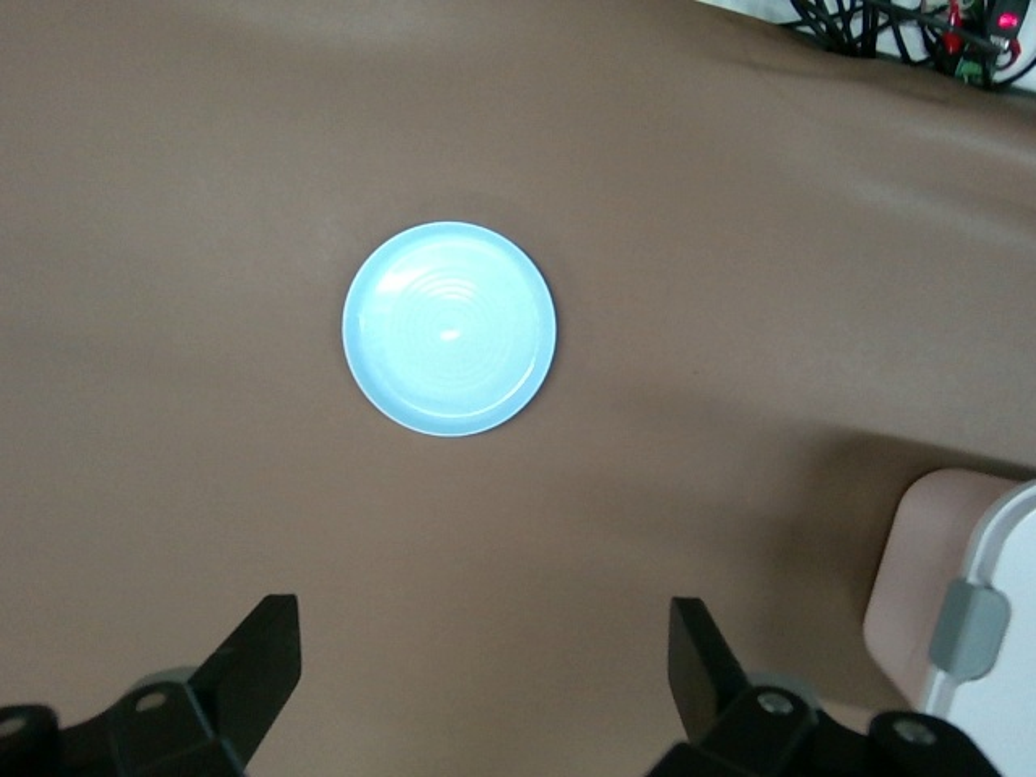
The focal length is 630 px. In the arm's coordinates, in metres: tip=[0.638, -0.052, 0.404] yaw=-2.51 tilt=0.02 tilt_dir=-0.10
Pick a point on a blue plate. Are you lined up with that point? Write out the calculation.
Blue plate: at (447, 319)
Going straight down, the gripper lands at: (520, 431)
Error right in the image ≈ -0.063 m
Error up in the image ≈ 0.102 m
Image right, in the arm's axes = (cos(yaw), sin(yaw)) = (cos(-2.51), sin(-2.51)) = (-0.807, -0.590)
Image up, in the arm's axes = (-sin(yaw), cos(yaw)) = (0.590, -0.807)
Move = error right · image right + error up · image up = -0.063 · (-0.807, -0.590) + 0.102 · (0.590, -0.807) = (0.111, -0.045) m
New position = tip + move = (0.638, -0.052) + (0.111, -0.045) = (0.749, -0.097) m
Distance to move = √(0.111² + (-0.045)²) = 0.120 m
Lined up (within 0.02 m)? 0.120 ≥ 0.02, so no
